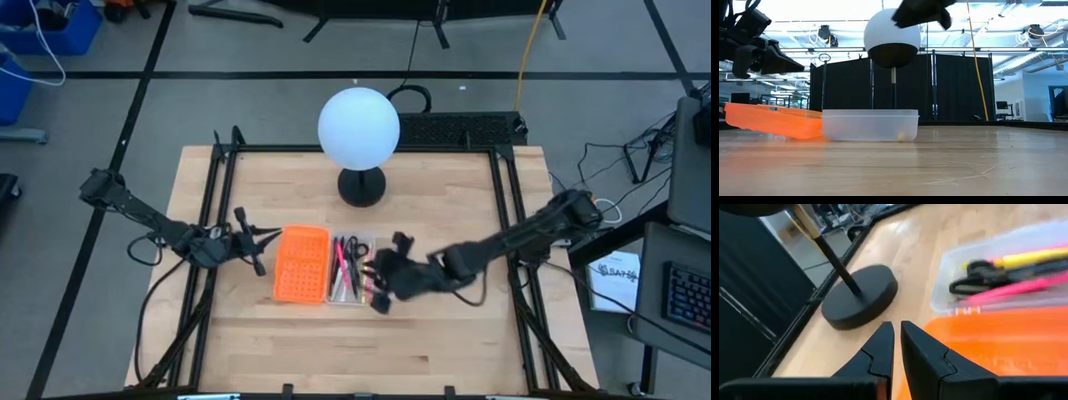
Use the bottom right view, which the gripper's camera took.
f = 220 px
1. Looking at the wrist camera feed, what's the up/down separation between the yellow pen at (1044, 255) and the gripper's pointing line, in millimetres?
up: 2
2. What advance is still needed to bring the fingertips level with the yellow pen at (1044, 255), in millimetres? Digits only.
173
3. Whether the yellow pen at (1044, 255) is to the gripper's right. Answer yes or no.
yes
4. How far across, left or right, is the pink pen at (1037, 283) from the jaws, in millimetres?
right: 172
